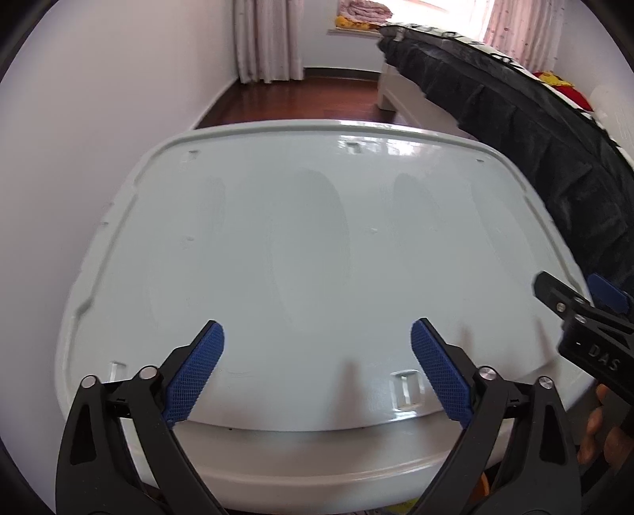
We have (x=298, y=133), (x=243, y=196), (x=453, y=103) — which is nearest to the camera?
(x=243, y=196)

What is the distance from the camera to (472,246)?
8.67 inches

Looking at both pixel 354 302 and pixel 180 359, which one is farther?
pixel 354 302

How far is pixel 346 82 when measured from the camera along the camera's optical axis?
158.0 cm

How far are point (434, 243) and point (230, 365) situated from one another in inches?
8.20

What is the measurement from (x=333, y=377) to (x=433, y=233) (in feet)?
0.550

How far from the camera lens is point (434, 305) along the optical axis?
0.184m

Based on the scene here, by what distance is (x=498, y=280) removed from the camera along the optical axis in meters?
0.198

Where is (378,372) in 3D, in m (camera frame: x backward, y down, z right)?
(-0.153, 0.079, 0.042)

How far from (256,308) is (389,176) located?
8.40 inches

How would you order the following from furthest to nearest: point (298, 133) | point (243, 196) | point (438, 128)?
point (438, 128)
point (298, 133)
point (243, 196)

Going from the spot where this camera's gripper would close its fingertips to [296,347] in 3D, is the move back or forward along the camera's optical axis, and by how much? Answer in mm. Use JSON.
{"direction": "forward", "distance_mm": 32}

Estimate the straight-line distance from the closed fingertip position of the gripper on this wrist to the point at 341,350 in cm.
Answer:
4.6

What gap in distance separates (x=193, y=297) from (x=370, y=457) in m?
0.179

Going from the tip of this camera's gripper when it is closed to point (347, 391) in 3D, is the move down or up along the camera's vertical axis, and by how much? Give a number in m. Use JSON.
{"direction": "down", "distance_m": 0.054}

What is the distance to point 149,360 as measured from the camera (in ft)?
0.474

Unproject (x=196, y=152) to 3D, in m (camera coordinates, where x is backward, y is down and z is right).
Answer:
(-0.294, -0.152, -0.176)

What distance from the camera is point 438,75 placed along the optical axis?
518 mm

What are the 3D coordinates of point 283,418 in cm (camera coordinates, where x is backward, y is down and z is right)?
(-13.4, 10.4, -2.3)

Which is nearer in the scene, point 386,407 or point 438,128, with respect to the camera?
point 386,407

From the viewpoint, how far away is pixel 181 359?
75 millimetres

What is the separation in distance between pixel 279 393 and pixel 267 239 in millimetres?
130

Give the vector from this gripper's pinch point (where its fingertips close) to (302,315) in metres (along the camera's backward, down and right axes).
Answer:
(-0.046, 0.007, -0.012)

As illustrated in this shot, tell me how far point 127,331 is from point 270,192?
0.198 m

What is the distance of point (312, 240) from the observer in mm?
216

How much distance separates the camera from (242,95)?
4.573ft

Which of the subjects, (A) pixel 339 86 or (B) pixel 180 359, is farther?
(A) pixel 339 86
